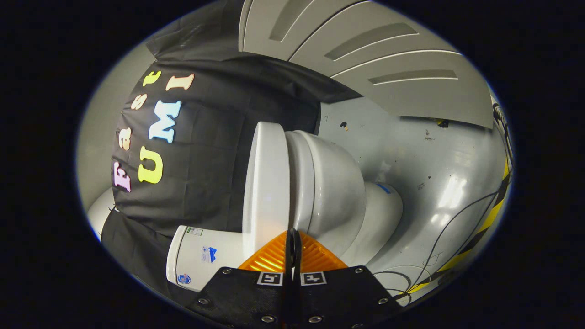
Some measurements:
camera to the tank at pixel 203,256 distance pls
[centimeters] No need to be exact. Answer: Roughly 31 centimeters.
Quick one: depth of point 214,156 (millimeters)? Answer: 891 millimeters, roughly.
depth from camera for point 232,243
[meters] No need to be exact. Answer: Somewhere near 0.42 meters.
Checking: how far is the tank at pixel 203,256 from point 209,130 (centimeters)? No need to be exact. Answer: Close to 86 centimeters.
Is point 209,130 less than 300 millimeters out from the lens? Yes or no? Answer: no
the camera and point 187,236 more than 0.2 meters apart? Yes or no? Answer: yes
